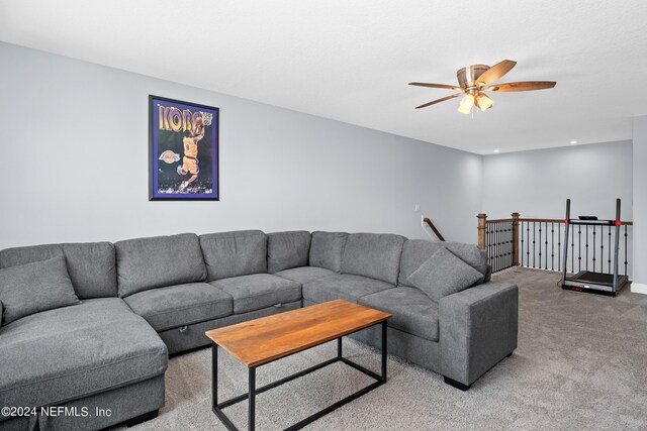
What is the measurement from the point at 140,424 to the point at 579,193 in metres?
8.09

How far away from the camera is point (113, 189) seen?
3.14 meters

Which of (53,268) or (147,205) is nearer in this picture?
(53,268)

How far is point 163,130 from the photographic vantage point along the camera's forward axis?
11.1ft

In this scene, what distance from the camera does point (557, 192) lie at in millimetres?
7117

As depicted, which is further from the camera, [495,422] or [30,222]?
[30,222]

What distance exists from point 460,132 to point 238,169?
3.82 meters

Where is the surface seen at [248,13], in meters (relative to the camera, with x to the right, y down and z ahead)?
(-0.49, -1.31, 2.20)

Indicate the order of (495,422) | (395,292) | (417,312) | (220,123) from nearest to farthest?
1. (495,422)
2. (417,312)
3. (395,292)
4. (220,123)

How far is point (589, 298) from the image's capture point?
4.44 metres

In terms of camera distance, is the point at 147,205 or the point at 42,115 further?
the point at 147,205

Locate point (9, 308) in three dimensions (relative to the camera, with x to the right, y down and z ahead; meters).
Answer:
(-2.01, 0.59, 2.17)

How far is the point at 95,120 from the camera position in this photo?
3.04m

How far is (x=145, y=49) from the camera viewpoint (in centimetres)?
273

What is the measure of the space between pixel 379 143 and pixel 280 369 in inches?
163

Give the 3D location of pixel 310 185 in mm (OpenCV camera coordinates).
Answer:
(-175, -420, 4695)

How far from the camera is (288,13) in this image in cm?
219

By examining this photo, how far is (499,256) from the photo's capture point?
20.6 feet

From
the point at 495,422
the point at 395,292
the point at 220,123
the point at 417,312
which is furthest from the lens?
the point at 220,123

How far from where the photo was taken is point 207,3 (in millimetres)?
2096

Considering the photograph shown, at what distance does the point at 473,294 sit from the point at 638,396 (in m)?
1.13

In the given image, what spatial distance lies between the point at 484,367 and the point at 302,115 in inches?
141

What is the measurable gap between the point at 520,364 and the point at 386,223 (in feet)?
11.2
